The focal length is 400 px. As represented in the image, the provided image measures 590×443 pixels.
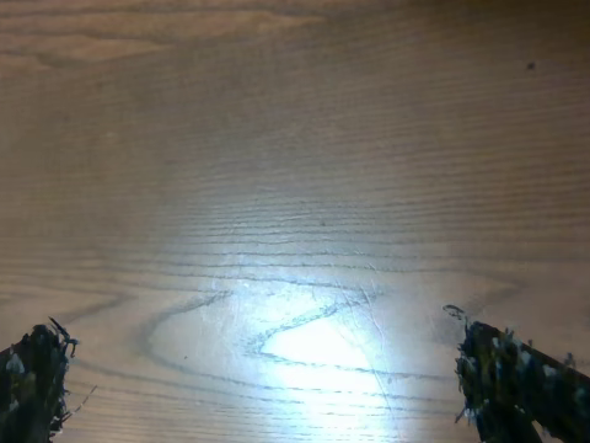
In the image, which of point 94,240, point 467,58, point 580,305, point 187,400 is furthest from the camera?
point 187,400

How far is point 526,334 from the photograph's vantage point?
27.8cm

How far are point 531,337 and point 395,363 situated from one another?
8.9 centimetres

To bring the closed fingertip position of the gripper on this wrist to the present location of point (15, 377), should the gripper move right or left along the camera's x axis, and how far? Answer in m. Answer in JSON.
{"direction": "left", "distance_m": 0.044}

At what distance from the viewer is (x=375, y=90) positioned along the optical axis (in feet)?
0.840

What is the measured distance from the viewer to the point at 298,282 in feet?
0.950

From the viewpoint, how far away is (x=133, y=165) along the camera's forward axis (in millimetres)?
285

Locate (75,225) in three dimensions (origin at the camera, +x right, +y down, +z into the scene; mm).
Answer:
(-175, 3, 301)

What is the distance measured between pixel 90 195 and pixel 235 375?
0.182 meters

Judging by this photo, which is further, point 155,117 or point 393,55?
point 155,117

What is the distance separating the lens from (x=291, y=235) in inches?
11.12

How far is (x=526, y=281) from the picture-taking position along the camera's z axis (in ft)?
0.887

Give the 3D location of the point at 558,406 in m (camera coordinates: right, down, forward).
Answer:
(0.043, 0.031, 0.071)

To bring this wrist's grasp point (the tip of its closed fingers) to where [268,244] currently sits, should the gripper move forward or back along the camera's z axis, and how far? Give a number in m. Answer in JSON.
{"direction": "forward", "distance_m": 0.192}

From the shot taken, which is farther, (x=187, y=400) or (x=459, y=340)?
(x=187, y=400)

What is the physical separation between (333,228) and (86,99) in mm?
203

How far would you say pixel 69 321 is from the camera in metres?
0.322

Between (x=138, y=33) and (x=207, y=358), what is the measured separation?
247 mm

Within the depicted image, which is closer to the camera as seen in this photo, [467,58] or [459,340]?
[467,58]

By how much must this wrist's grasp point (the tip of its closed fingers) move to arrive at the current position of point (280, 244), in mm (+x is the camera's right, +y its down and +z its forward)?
(0, -18, 190)

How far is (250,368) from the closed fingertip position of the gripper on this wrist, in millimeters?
231

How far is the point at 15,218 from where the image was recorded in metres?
0.307

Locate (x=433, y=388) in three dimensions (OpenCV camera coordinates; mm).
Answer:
(97, 118, 294)

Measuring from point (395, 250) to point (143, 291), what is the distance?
0.193 meters

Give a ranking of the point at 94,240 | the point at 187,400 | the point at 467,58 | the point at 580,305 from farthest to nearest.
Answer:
the point at 187,400, the point at 94,240, the point at 580,305, the point at 467,58

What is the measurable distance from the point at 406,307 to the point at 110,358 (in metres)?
0.244

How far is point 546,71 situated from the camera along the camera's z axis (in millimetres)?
244
